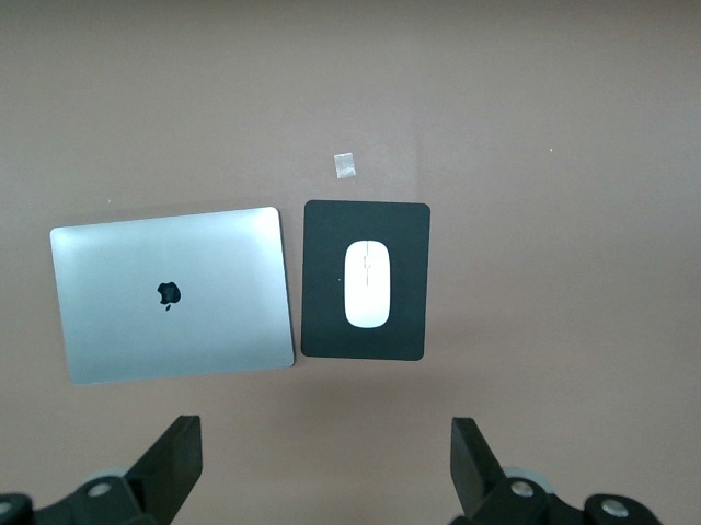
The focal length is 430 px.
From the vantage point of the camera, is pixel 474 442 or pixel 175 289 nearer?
pixel 474 442

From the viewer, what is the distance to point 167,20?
0.54 metres

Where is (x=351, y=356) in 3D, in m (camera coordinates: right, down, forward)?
(-0.004, 0.118, 0.564)

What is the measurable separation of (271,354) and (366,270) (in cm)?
16.7

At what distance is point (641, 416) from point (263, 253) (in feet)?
1.79

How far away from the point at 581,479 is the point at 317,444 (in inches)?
14.19

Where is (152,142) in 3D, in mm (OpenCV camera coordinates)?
(-262, -163, 550)

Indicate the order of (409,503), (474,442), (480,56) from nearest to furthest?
(474,442)
(480,56)
(409,503)

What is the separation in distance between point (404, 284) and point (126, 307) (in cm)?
36.8

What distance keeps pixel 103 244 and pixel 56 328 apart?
13.7 cm

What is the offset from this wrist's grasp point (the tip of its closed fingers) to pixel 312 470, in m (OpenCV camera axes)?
(-0.046, 0.216, 0.412)

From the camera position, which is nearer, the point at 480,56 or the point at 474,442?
the point at 474,442

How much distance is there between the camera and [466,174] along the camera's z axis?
54.4 centimetres

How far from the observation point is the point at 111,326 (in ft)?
1.84

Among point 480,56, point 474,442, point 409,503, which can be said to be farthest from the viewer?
point 409,503

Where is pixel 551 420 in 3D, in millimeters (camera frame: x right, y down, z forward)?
(265, 206, 565)

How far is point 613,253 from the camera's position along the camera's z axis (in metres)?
0.55

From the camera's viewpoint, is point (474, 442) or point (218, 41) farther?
point (218, 41)

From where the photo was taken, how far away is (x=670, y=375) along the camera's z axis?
0.56 meters

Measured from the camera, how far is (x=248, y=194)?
55.2cm

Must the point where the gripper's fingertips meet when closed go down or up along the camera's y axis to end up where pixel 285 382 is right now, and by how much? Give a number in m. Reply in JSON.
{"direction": "down", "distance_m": 0.092}

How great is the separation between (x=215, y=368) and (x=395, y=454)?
0.27 m

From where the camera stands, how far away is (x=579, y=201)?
54.4 centimetres

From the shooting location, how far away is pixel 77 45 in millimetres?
543

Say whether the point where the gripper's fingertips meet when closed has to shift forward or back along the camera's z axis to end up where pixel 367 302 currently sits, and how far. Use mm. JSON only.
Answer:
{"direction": "forward", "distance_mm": 393}

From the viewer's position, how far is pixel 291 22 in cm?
53.5

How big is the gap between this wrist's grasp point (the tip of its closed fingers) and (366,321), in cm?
39.6
